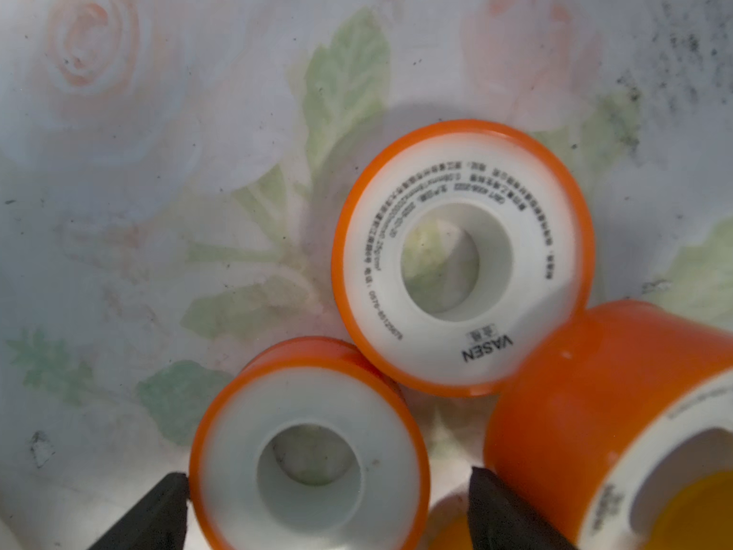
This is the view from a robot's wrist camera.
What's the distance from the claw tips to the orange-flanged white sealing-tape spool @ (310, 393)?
About 26 millimetres from the orange-flanged white sealing-tape spool @ (310, 393).

